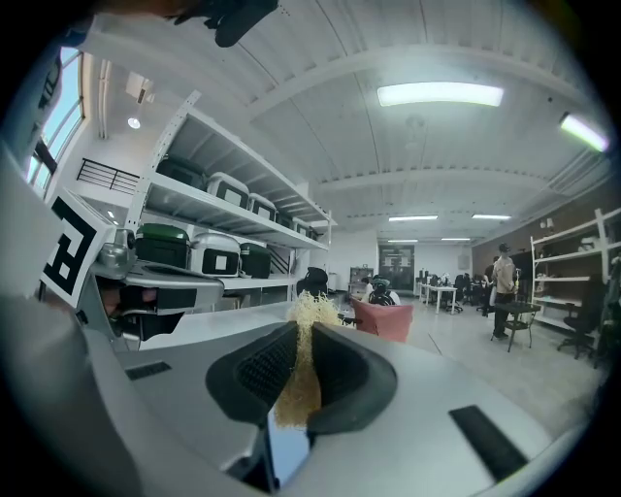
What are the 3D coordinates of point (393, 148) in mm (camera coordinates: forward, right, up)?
(1670, 1247, 1493)

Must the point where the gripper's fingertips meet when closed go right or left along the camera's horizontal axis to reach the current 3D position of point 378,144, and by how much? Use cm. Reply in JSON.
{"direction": "right", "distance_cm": 102.1}

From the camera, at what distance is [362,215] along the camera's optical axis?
13.575ft

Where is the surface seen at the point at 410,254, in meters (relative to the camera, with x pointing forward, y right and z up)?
(4.885, 3.947, -0.106)

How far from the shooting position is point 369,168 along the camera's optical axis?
221.8 cm

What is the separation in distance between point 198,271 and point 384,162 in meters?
2.760

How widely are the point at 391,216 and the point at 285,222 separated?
2.945 metres

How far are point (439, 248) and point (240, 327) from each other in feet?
21.103

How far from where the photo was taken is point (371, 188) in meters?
2.785

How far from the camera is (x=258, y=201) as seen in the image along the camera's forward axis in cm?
106.0

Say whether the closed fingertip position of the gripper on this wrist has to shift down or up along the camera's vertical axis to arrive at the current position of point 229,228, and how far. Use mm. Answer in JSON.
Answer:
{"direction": "up", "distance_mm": 271}

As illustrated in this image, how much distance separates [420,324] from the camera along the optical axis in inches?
99.13

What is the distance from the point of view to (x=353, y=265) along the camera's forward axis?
510.6 centimetres

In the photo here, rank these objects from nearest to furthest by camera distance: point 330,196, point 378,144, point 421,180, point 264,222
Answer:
1. point 264,222
2. point 378,144
3. point 421,180
4. point 330,196

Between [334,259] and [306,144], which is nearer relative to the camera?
[306,144]

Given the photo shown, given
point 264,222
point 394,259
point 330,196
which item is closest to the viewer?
point 264,222

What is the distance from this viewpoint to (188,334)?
2.378ft

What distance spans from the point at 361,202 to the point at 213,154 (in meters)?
3.340

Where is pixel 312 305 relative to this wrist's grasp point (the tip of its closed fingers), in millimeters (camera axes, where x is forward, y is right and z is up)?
(10, 12, 9)

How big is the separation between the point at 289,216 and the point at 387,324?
1417 mm

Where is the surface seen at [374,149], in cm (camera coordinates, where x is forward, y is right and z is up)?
(177.9, 98.5, 150.5)

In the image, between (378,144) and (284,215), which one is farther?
(378,144)

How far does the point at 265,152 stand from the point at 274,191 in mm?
1200

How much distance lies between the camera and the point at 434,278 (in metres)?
3.889

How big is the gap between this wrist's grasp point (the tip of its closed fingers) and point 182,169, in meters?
0.979

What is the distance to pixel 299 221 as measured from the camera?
62.74 inches

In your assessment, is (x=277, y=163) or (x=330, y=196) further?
(x=330, y=196)
